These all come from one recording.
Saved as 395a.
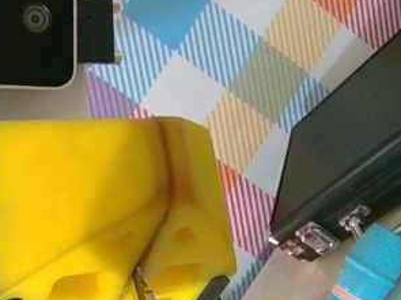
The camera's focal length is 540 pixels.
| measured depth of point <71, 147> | 9 cm |
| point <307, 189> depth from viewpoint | 55 cm |
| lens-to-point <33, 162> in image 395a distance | 9 cm |
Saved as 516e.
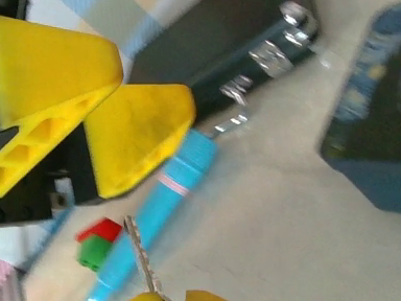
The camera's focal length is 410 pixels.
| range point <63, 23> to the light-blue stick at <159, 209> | 41 cm |
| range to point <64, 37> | 12 cm |
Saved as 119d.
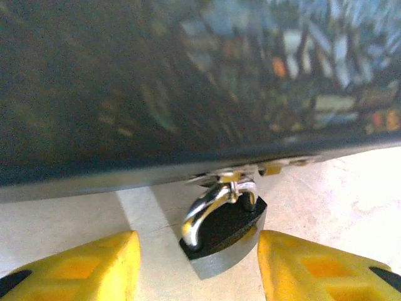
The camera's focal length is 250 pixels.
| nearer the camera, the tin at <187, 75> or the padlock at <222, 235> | The tin |
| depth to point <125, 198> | 10 cm |
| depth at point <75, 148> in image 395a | 9 cm |
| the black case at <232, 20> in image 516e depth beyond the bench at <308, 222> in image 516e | 16 cm |
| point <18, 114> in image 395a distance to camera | 17 cm |
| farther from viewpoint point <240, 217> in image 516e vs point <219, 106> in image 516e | Point <219, 106> in image 516e |
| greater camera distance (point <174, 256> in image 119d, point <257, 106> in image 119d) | Point <174, 256> in image 119d |
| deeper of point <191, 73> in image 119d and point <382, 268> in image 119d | Point <382, 268> in image 119d |
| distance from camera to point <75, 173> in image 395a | 9 cm |
